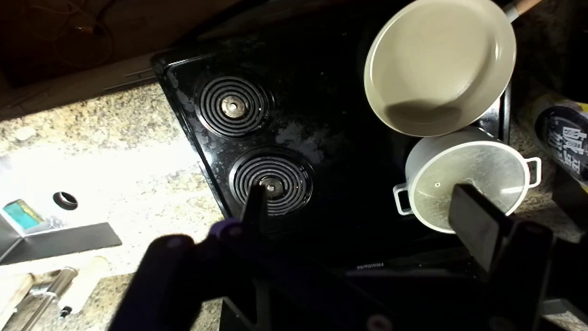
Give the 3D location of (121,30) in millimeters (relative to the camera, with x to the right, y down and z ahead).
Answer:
(-791, -622, 1582)

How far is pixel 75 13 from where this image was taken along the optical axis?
5.086 ft

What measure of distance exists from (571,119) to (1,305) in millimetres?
1587

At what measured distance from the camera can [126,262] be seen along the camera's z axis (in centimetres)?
117.0

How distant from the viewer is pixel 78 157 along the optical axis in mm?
968

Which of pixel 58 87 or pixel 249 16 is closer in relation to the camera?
pixel 249 16

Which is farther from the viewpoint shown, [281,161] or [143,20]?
[143,20]

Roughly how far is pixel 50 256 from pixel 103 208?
325 millimetres

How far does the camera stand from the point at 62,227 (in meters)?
1.306

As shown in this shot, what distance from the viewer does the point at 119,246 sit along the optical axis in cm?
113.6

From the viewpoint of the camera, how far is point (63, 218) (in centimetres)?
128.8

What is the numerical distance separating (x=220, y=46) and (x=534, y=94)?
2.348 feet

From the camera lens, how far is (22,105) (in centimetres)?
97.8

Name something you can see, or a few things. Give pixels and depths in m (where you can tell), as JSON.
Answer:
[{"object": "cream pan", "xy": [435, 62], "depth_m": 0.732}, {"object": "black stove", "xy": [323, 114], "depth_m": 0.809}, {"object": "lidded white pot", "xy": [467, 179]}]

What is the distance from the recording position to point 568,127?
2.210 ft

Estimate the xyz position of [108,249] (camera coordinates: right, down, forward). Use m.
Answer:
(-0.616, 0.278, 1.145)

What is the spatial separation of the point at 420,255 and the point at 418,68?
0.441m

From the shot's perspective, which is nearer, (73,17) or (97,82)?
(97,82)
